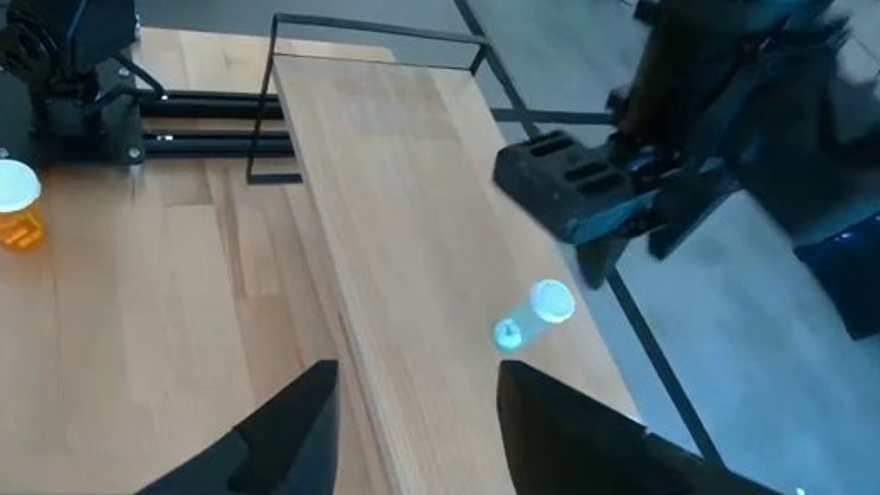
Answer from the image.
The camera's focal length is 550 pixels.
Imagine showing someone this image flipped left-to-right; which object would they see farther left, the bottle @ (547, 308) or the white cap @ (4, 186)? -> the bottle
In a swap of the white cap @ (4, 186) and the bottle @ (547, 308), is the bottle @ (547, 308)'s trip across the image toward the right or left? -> left
